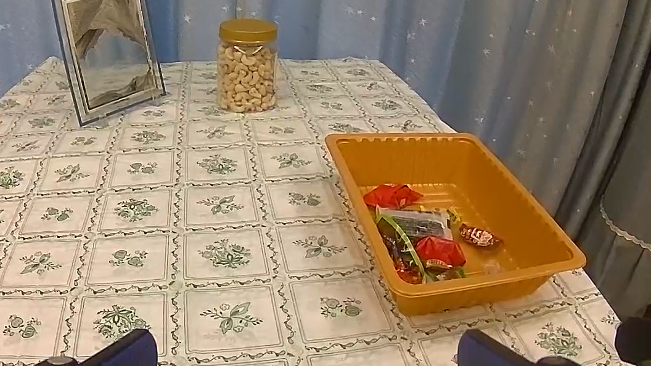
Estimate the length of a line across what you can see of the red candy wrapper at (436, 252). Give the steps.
Actual size ≈ 4.7 cm
Edges: (416, 252), (462, 252)
Size in pixels = 462 - 416 = 46 px
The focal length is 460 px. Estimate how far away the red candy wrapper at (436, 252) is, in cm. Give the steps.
Distance from the camera = focal length * actual size / size in pixels = 460 * 4.7 / 46 = 47.0 cm
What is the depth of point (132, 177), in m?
0.56
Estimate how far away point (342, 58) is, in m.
1.02
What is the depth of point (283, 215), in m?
0.53
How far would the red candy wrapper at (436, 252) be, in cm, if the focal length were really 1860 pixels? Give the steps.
Distance from the camera = focal length * actual size / size in pixels = 1860 * 4.7 / 46 = 190.0 cm
